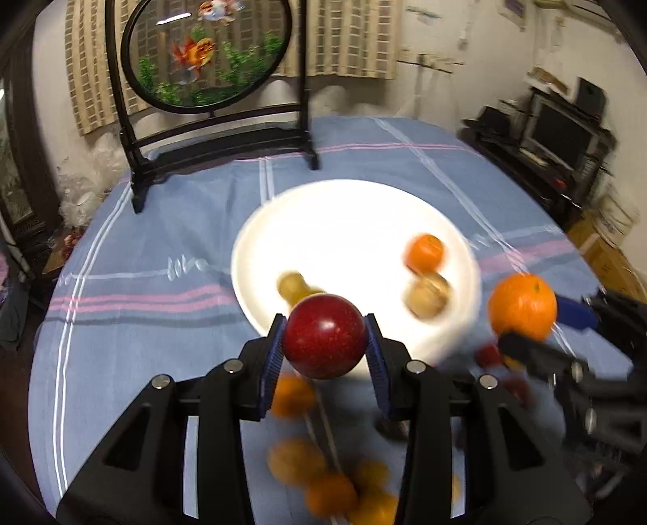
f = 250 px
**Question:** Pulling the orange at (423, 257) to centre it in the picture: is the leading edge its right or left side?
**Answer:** left

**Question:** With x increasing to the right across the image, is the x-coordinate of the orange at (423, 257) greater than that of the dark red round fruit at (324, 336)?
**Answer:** yes

